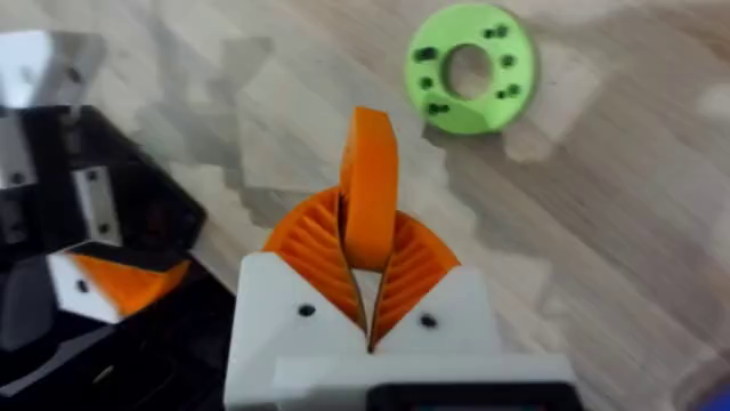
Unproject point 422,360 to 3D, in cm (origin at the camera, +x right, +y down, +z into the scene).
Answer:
(1.5, 4.5, 11.7)

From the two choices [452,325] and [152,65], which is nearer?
[452,325]

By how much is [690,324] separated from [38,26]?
27.50 inches

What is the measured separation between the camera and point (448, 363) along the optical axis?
116 mm

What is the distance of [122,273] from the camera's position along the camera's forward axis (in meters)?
0.277

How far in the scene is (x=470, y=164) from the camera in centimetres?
32.8

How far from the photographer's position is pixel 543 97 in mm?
295

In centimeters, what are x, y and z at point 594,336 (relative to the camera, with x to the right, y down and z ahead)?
(17.4, 10.6, 32.2)

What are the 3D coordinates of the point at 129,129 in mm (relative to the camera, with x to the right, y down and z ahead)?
(-270, -79, 468)

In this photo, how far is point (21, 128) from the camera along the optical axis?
10.07 inches

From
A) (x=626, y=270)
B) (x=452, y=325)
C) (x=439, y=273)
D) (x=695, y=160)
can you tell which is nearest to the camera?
(x=452, y=325)

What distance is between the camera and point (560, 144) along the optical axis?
0.980 feet

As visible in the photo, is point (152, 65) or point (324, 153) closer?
point (324, 153)

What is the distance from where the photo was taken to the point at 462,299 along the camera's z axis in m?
0.151

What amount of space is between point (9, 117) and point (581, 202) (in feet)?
1.242

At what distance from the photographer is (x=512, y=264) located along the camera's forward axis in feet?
1.096

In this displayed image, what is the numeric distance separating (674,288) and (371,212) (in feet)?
0.818

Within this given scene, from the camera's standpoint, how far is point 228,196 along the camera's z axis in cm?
43.6

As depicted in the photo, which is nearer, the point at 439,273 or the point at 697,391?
the point at 439,273

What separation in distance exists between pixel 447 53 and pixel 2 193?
302 millimetres

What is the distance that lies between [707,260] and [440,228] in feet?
0.600

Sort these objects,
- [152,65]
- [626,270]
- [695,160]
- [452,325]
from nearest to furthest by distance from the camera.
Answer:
[452,325] < [695,160] < [626,270] < [152,65]
